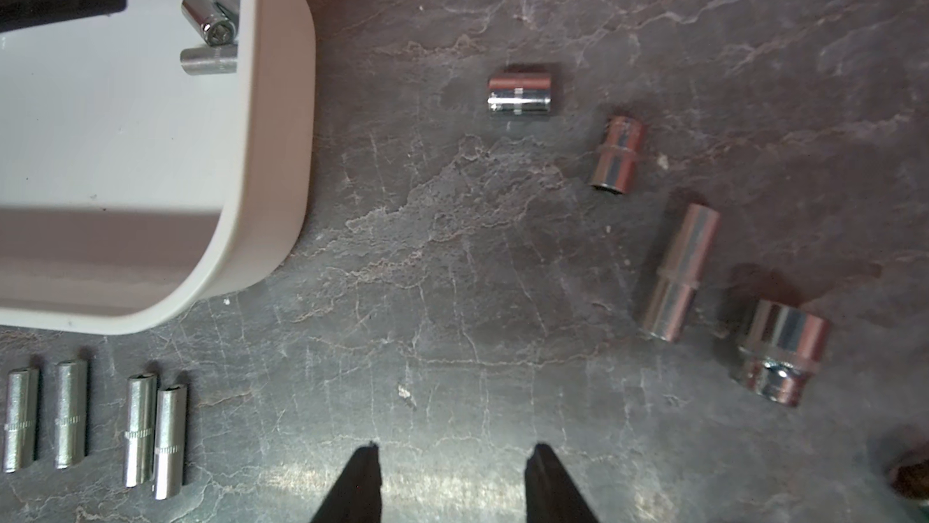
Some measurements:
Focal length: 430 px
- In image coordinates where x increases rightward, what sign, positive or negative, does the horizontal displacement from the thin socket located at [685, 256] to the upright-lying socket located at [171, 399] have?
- negative
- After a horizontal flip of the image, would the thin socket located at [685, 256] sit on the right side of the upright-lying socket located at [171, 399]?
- no
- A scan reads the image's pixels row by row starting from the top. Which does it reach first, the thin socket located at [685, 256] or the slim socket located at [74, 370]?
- the thin socket
